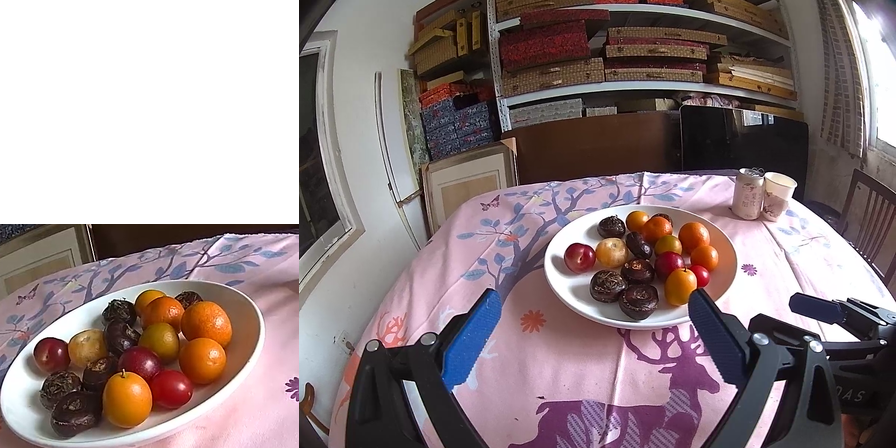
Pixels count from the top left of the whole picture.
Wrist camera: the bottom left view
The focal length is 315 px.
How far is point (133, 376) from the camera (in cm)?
22.1
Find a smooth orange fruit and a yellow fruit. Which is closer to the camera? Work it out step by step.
Smooth orange fruit: at (127, 399), depth ≈ 21.4 cm
Yellow fruit: at (88, 347), depth ≈ 30.0 cm
Depths: 21.4 < 30.0
Closer to the camera: smooth orange fruit
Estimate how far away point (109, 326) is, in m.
0.30
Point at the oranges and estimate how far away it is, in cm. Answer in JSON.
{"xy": [205, 323], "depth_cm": 25.3}
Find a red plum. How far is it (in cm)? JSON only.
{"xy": [51, 353], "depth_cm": 31.1}
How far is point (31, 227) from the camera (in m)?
1.32
